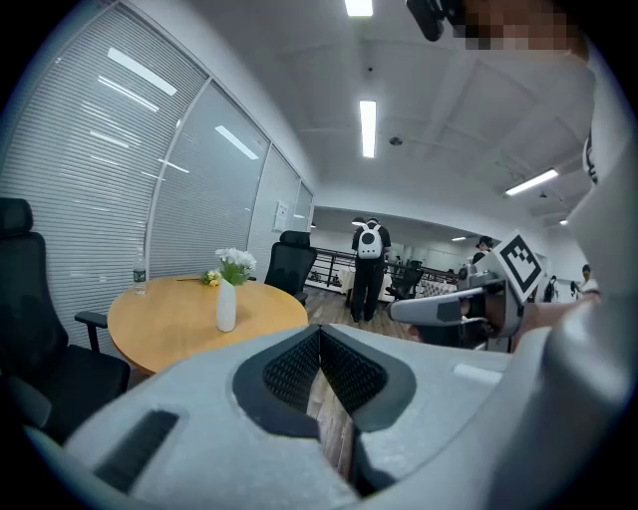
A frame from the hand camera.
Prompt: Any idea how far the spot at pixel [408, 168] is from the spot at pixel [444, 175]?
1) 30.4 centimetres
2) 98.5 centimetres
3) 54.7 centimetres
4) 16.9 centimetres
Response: 2

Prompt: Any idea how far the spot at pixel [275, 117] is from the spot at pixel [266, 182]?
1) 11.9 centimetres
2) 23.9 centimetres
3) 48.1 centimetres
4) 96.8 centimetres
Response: 4

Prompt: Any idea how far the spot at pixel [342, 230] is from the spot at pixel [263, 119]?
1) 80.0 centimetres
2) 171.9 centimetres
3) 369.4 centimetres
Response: 3

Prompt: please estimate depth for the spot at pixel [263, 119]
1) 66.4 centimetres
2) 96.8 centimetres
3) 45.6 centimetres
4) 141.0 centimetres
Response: 4

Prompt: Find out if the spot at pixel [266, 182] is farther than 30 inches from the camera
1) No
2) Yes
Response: 2

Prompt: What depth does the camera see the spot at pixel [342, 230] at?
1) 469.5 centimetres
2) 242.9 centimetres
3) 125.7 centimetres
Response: 1

